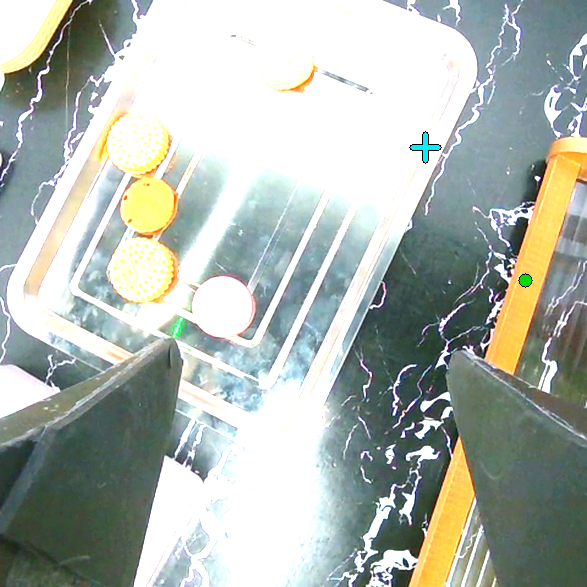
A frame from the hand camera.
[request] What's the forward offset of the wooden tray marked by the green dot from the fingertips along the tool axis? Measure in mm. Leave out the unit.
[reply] 141
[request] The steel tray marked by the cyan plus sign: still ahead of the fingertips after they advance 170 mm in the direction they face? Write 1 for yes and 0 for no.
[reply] 1
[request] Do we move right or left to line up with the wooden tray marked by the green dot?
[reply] right
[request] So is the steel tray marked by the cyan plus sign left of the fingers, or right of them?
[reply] right
